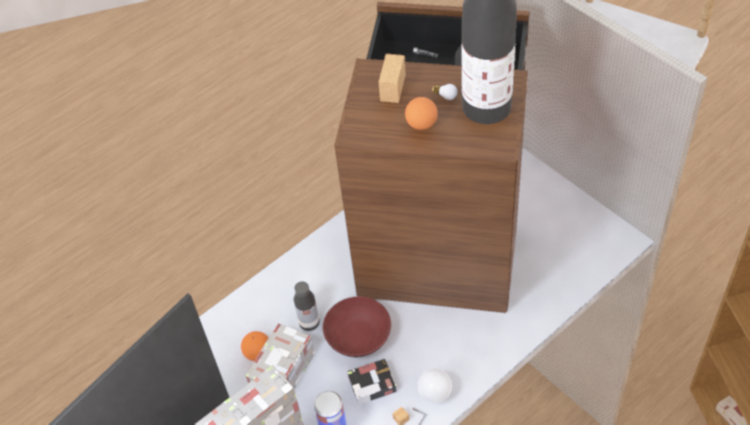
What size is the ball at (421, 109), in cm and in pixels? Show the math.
Physical size ≈ 5.5 cm
Opposite edges: (421, 97), (421, 129)
Apparent size = 129 - 97 = 32 px
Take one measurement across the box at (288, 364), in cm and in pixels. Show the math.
Physical size ≈ 9.7 cm
Opposite edges: (262, 349), (303, 373)
Apparent size = √((303 - 262)² + (373 - 349)²) = 48 px
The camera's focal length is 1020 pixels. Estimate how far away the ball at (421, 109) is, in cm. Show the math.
Distance from the camera = focal length · physical size / apparent size = 1020 · 5.5 / 32 = 175.3 cm
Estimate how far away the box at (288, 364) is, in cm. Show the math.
Distance from the camera = focal length · physical size / apparent size = 1020 · 9.7 / 48 = 206.1 cm
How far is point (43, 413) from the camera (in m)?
3.088
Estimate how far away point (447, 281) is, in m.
2.070
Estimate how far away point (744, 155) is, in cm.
352.1
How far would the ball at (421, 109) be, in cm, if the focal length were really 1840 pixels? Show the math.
Distance from the camera = focal length · physical size / apparent size = 1840 · 5.5 / 32 = 316.2 cm
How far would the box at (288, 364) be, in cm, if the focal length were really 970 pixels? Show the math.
Distance from the camera = focal length · physical size / apparent size = 970 · 9.7 / 48 = 196.0 cm
